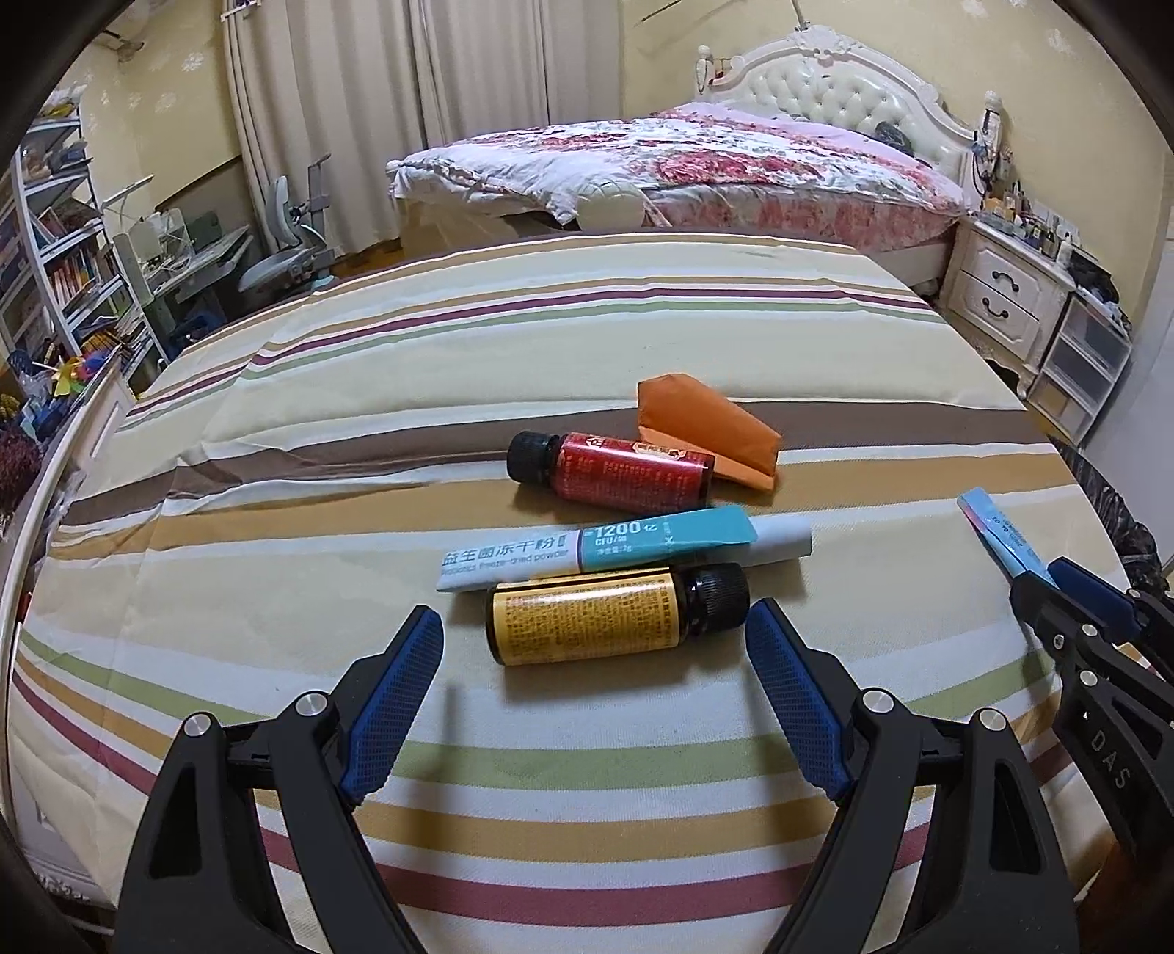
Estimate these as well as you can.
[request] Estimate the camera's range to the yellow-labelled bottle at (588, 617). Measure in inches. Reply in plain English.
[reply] In camera coordinates, the yellow-labelled bottle at (588, 617) has a depth of 4.4 in.
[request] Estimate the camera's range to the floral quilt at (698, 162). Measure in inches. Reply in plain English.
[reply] In camera coordinates, the floral quilt at (698, 162) has a depth of 24.0 in.
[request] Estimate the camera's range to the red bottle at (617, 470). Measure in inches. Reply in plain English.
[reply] In camera coordinates, the red bottle at (617, 470) has a depth of 5.7 in.
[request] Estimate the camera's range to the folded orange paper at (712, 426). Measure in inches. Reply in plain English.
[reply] In camera coordinates, the folded orange paper at (712, 426) has a depth of 6.4 in.
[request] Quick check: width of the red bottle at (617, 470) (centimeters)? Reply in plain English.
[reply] From the image, the width of the red bottle at (617, 470) is estimated at 2.3 cm.
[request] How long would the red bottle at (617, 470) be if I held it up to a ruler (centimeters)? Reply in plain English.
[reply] Taking its longest dimension, the red bottle at (617, 470) measures about 7.1 cm.
